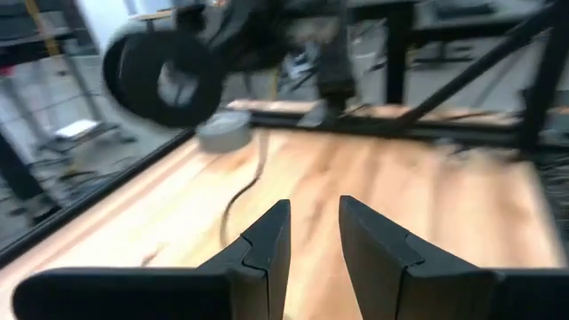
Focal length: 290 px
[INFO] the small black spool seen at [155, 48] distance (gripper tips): 0.131 m.
